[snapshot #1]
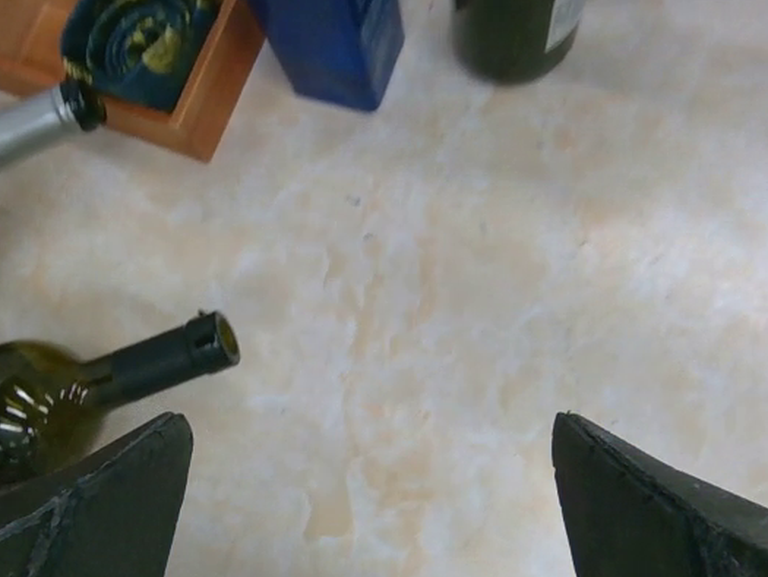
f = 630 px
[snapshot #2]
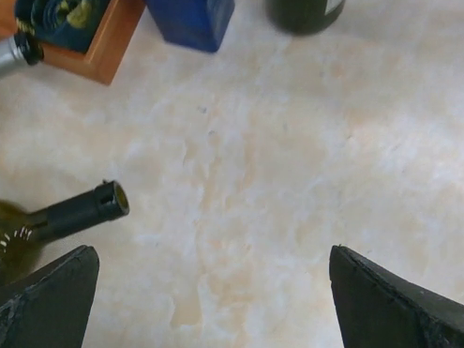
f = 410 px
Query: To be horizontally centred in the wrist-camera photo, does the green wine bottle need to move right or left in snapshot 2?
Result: left
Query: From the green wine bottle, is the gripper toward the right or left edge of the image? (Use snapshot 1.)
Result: left
